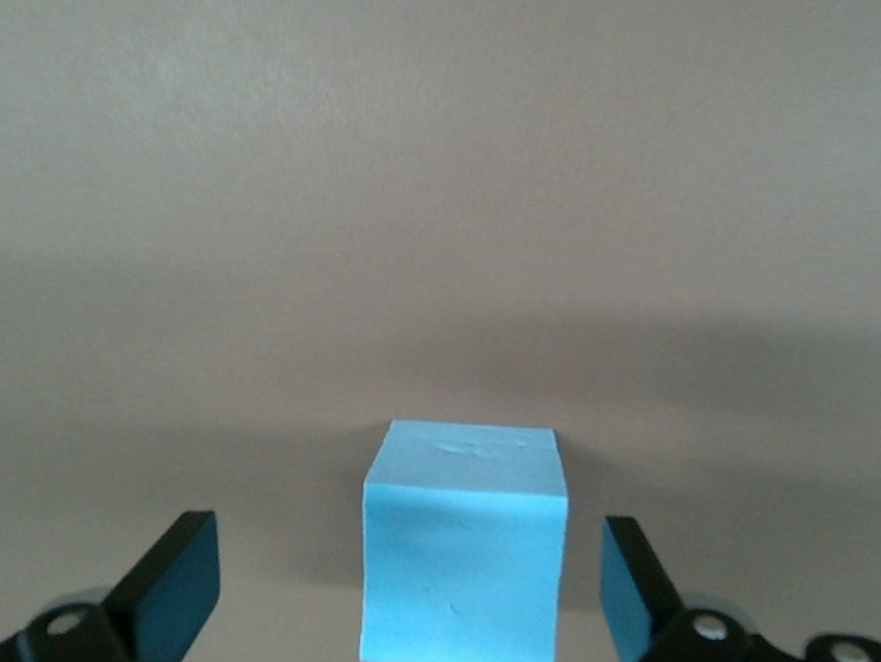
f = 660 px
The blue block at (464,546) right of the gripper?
yes
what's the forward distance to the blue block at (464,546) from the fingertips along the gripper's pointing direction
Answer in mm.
about 27 mm
